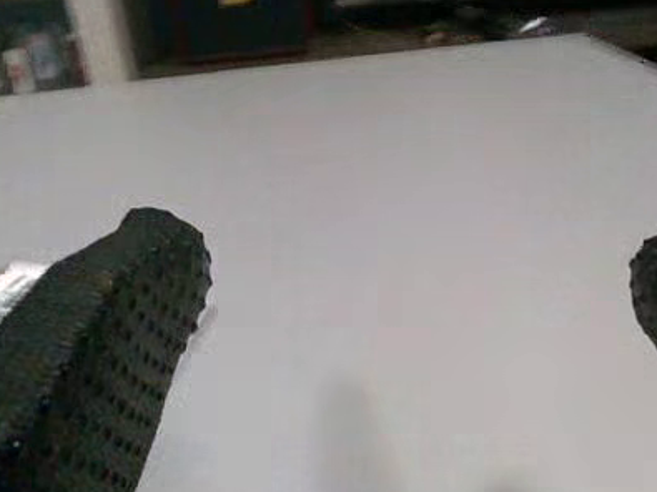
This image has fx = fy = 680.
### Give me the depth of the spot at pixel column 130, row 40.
About 47.7 inches from the camera.

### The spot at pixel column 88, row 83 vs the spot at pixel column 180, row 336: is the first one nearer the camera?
No

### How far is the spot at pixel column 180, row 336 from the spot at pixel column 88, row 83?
I get 48.6 inches.

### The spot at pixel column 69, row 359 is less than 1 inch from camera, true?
No

